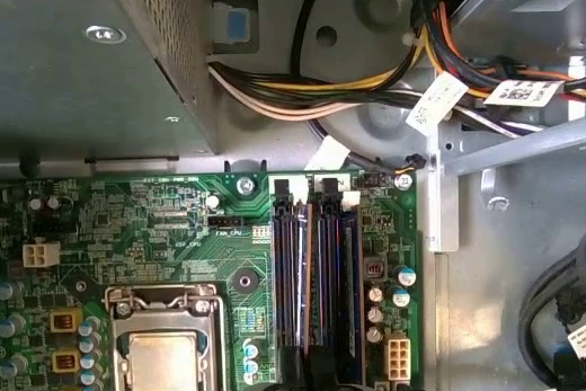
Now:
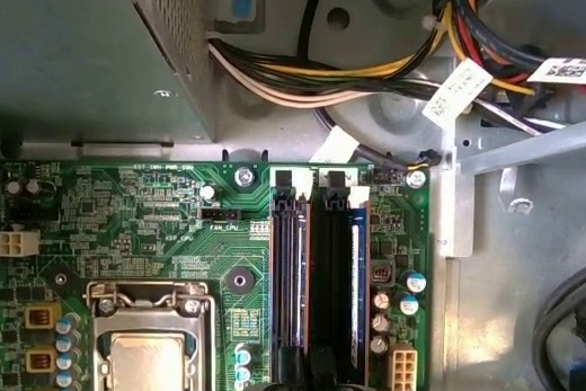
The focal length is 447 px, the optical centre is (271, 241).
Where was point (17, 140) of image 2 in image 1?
[35, 160]
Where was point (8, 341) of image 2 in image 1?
[34, 345]
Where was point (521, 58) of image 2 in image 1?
[482, 79]
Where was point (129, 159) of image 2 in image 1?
[138, 173]
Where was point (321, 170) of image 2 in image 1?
[316, 177]
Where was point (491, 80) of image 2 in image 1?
[467, 90]
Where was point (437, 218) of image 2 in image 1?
[425, 216]
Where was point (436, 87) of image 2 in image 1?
[419, 96]
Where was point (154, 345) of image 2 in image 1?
[169, 343]
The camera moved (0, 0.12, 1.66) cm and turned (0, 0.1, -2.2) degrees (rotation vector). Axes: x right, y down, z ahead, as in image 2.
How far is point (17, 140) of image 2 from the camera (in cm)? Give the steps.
Same point in image 1: (35, 160)
Lens distortion: small
Corrected for the turn = (35, 160) rotated by (0, -0.1, 2.2) degrees = (37, 151)
Shift in x = 37 - 17 = 20 px
Pixels from centre = 37 - 271 = -234 px
Depth = (focal length · move right - pixels from centre · move ahead) / shift = (447 · 0 - (-234) · 1.66) / 20 = (0 - (-388.44)) / 20 = 388.44 / 20 = 19.4 cm
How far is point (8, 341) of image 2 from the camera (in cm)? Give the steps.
Same point in image 1: (34, 345)
Lens distortion: small
Corrected for the turn = (34, 345) rotated by (0, -0.1, 2.2) degrees = (29, 336)
Shift in x = 29 - 8 = 21 px
Pixels from centre = 29 - 271 = -242 px
Depth = (focal length · move right - pixels from centre · move ahead) / shift = (447 · 0 - (-242) · 1.66) / 21 = (0 - (-401.72)) / 21 = 401.72 / 21 = 19.1 cm
